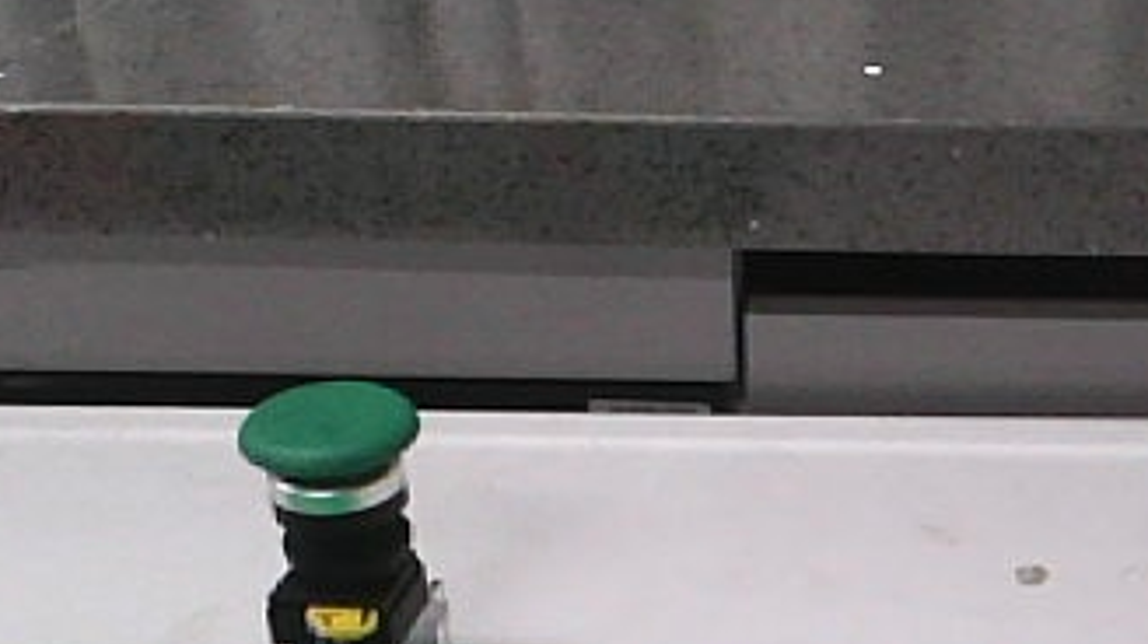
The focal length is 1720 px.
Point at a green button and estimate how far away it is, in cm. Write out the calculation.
Position in the image: (330, 428)
Endpoints: (239, 434), (418, 434)
Apparent size = 418 - 239 = 179 px
Real size ~ 3.7 cm
Distance from the camera = focal length * real size / apparent size = 1720 * 3.7 / 179 = 35.6 cm
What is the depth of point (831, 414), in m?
0.555
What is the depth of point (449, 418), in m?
0.546
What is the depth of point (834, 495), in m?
0.505
